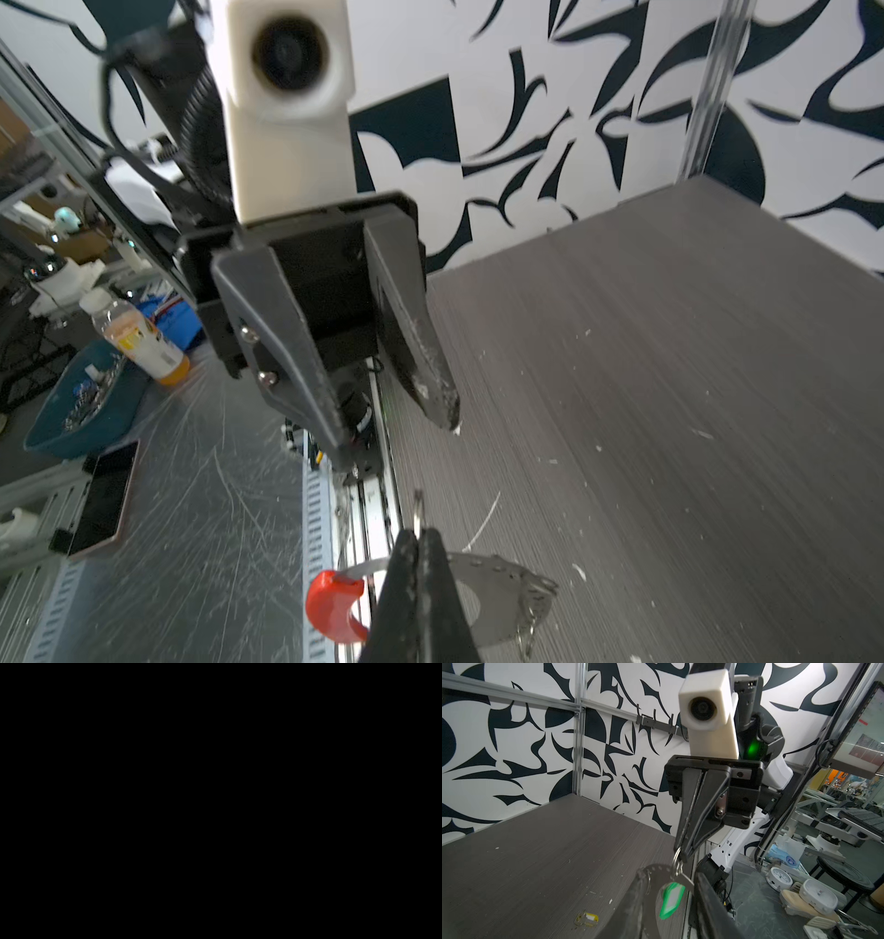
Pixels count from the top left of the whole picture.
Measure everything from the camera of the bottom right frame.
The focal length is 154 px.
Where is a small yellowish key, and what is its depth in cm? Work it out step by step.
Location: (586, 918)
Opposite edges: (575, 918), (598, 918)
Size in the image = 598 - 575 = 23 px
Actual size: about 5.4 cm
Depth = focal length * actual size / size in the image = 154 * 5.4 / 23 = 36.2 cm
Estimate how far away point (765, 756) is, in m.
0.240
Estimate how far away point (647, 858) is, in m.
0.596
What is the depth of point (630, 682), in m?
0.672
